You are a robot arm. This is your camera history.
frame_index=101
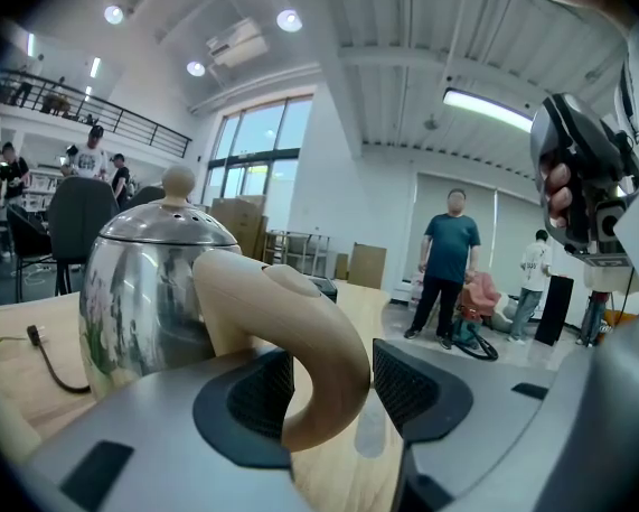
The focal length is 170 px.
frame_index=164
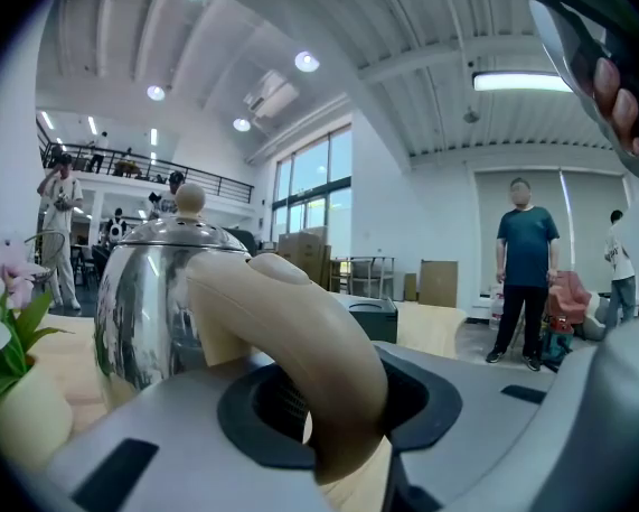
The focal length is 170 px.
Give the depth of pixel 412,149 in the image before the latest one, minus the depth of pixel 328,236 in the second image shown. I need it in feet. -5.3
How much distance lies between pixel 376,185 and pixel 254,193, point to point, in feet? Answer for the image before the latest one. 9.6
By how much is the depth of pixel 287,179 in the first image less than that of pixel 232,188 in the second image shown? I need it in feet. 7.5
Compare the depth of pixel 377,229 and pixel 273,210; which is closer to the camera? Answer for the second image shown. pixel 377,229
